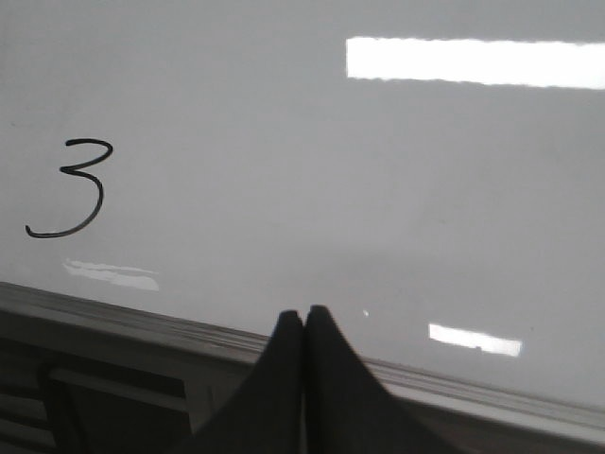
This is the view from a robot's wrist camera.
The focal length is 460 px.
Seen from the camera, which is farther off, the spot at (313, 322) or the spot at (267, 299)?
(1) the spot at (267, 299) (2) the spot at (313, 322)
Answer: 1
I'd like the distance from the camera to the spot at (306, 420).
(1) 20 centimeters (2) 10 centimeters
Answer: 2
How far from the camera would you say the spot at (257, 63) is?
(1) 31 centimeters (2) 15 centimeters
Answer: 1
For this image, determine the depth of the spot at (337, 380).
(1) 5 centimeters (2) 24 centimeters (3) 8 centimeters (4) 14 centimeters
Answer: 3
